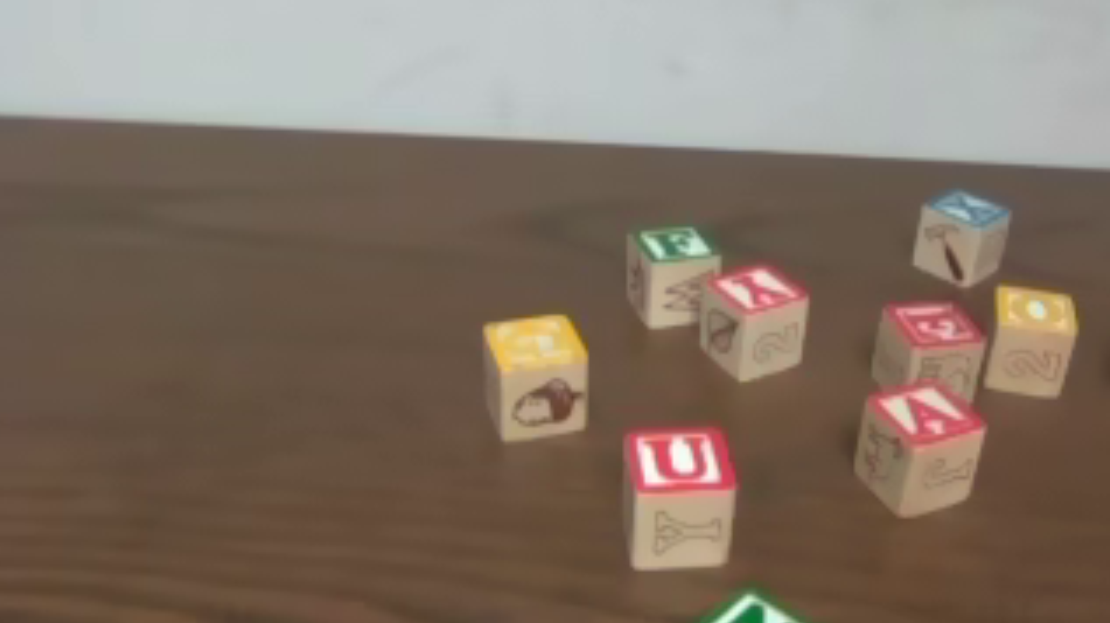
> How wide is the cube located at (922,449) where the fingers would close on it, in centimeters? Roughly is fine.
4 centimeters
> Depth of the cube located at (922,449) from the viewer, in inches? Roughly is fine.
14 inches
